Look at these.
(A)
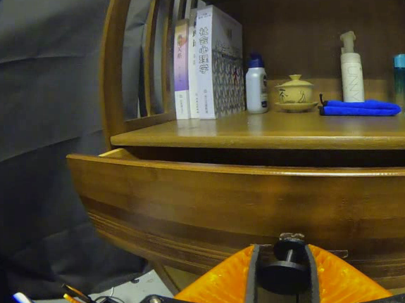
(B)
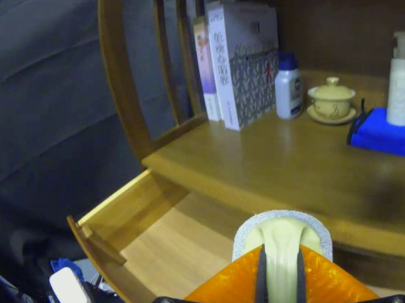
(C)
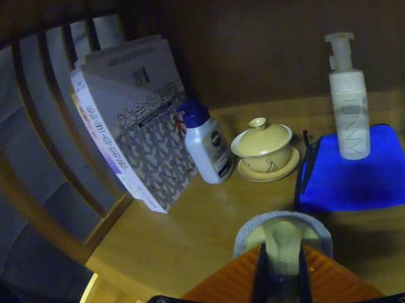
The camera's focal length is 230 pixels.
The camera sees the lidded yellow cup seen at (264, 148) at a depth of 27.4 centimeters.
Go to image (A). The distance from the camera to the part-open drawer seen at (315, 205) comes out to 13.0 centimeters.
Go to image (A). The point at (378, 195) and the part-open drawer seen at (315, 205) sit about 4.2 centimeters from each other.
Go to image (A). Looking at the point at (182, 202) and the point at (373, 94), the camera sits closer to the point at (182, 202).
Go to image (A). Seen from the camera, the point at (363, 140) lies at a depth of 17.3 centimeters.
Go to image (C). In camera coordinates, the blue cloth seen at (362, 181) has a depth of 21.2 centimeters.
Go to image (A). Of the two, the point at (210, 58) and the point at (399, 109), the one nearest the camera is the point at (399, 109).
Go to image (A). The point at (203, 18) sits 37.0 centimeters from the camera.
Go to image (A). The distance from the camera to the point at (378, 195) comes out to 10.8 centimeters.
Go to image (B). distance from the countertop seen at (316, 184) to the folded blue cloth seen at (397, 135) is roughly 16.5 centimeters
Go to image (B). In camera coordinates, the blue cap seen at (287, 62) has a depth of 35.1 centimeters.
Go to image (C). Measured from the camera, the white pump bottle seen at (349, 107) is 22.4 centimeters away.
